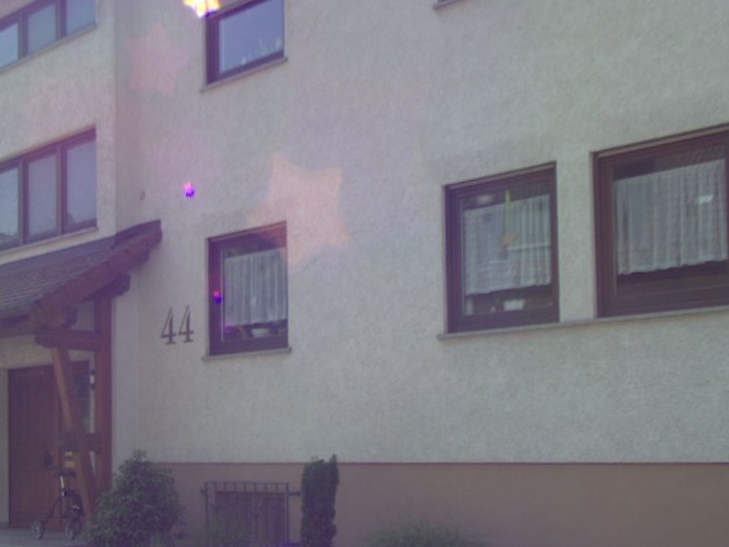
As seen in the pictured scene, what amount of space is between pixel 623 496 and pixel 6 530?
817 cm

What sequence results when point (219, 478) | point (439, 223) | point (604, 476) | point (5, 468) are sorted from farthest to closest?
1. point (5, 468)
2. point (219, 478)
3. point (439, 223)
4. point (604, 476)

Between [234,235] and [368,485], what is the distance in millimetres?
2942

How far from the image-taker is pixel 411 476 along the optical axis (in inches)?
344

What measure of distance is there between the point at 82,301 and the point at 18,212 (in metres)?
2.72

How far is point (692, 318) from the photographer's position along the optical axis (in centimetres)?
754

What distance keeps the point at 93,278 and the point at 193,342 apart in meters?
1.24

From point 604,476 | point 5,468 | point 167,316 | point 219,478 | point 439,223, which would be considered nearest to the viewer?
point 604,476

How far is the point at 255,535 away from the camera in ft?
31.9

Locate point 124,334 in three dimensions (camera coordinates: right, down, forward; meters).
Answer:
(-2.67, 0.64, 10.94)

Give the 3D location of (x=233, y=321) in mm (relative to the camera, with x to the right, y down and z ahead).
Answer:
(-1387, 477, 10520)

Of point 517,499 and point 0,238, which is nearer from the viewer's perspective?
point 517,499

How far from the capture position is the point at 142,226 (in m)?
11.3

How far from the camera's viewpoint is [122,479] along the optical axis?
10.6m

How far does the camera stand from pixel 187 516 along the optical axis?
10.2m

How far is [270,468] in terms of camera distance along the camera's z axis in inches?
382

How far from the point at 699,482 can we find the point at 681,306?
1.26 metres

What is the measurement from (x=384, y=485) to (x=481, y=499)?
3.16 feet

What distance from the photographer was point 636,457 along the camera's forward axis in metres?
7.62

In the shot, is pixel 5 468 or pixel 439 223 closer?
pixel 439 223

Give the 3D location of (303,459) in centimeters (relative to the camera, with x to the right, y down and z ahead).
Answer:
(-58, 171, 946)

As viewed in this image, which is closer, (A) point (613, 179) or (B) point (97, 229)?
(A) point (613, 179)

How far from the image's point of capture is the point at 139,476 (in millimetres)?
9630
